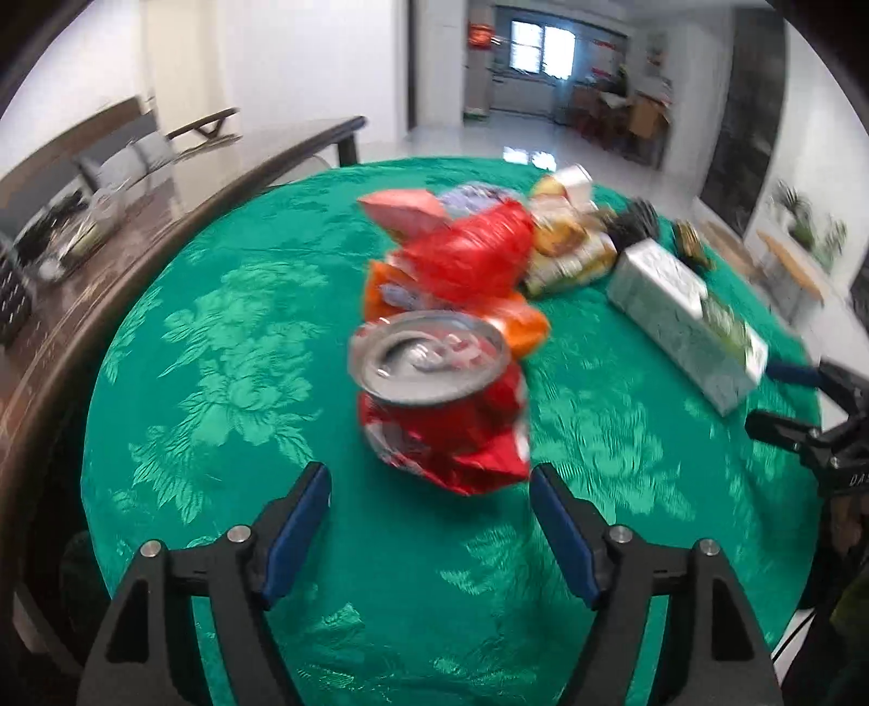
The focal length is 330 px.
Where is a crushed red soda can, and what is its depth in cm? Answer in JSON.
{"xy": [445, 393], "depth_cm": 9.3}
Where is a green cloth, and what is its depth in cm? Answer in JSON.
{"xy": [427, 594], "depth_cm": 10.5}
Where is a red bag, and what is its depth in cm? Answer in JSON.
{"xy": [475, 258], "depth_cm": 13.4}
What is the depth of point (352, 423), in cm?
15.1
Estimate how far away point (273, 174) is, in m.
0.420
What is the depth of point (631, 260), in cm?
17.5
